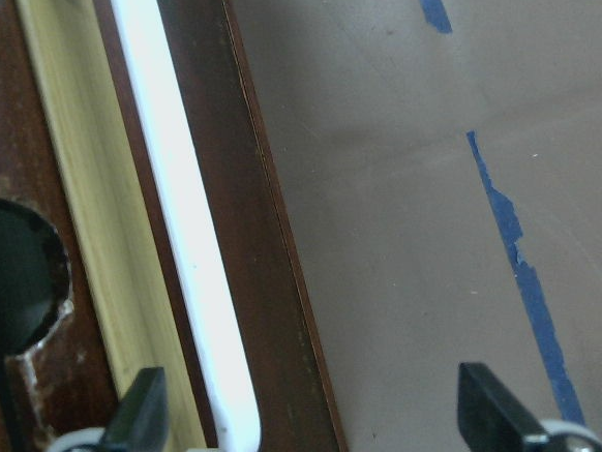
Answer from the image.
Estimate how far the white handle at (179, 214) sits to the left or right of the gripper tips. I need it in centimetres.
About 3.7 centimetres left.
